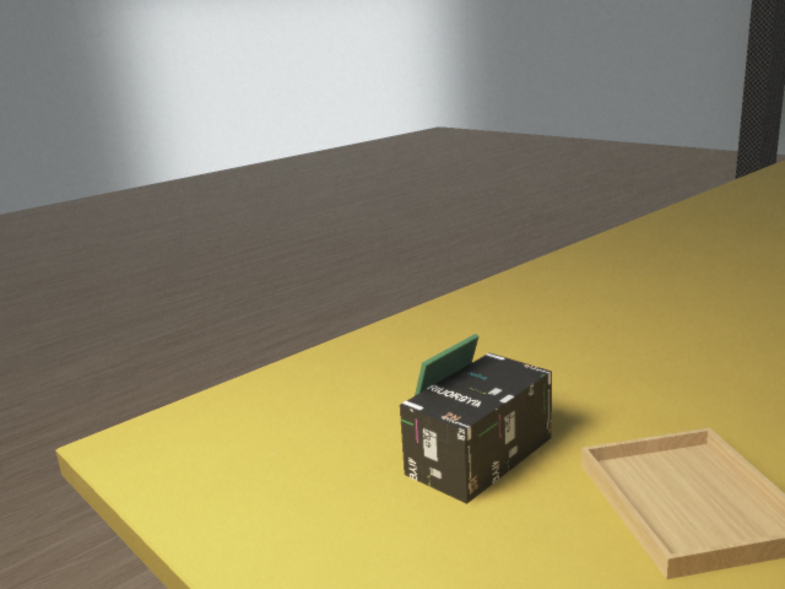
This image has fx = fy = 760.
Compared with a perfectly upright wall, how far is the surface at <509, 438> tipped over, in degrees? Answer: 0
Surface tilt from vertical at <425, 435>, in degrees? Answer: 0
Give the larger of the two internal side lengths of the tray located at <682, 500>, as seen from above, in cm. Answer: 13
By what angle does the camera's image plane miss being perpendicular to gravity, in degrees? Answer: 70
